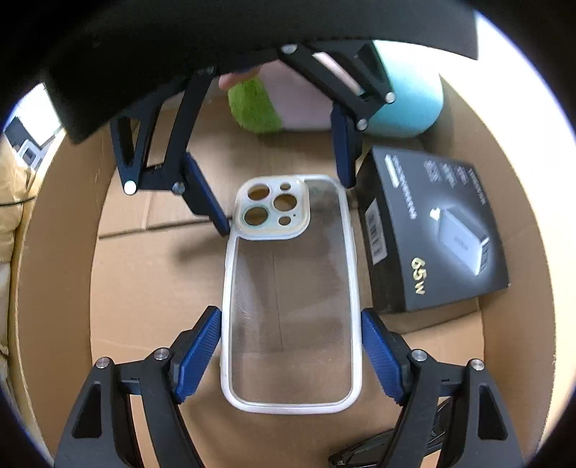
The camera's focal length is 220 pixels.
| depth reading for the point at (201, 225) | 16.3 centimetres |
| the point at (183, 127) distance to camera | 8.0 centimetres |
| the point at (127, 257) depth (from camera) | 15.6 centimetres |
